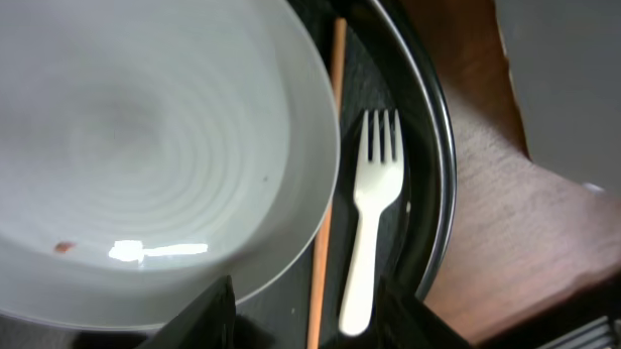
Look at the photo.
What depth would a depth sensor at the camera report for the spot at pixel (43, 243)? About 16.2 centimeters
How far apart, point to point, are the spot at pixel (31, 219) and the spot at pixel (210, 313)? About 14.0 centimeters
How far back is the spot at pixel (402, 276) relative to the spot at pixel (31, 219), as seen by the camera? About 4.9 centimeters
